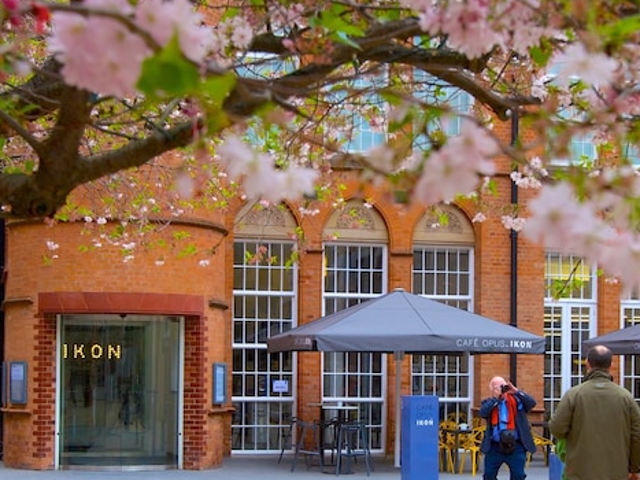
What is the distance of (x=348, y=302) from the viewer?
23.0 metres

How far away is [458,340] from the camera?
17.5m

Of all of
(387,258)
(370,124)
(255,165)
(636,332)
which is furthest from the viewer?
(387,258)

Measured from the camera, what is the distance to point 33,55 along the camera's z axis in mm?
10356

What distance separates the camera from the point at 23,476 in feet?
60.4

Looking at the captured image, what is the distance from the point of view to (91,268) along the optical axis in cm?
1917

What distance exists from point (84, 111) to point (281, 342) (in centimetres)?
1484

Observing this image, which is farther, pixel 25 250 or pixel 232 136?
pixel 25 250

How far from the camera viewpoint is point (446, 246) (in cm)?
2344

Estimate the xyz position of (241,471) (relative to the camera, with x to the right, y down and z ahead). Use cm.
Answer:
(-126, 371, 1979)

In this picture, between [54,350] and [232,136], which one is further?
[54,350]

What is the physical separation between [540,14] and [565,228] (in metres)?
1.07

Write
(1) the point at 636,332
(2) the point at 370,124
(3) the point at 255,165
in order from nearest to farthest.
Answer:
(3) the point at 255,165
(2) the point at 370,124
(1) the point at 636,332

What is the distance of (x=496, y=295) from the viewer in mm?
23233

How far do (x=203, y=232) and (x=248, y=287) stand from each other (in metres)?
2.68

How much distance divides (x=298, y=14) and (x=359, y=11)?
78 cm

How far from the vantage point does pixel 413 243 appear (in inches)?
911

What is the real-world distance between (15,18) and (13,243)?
17.5 meters

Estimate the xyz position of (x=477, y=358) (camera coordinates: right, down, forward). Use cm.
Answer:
(297, 223, 2323)

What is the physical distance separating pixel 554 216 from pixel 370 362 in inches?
804

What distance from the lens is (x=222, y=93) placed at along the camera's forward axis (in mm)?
2866

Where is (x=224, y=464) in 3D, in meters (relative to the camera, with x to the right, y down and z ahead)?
(-1.63, 3.80, 20.92)
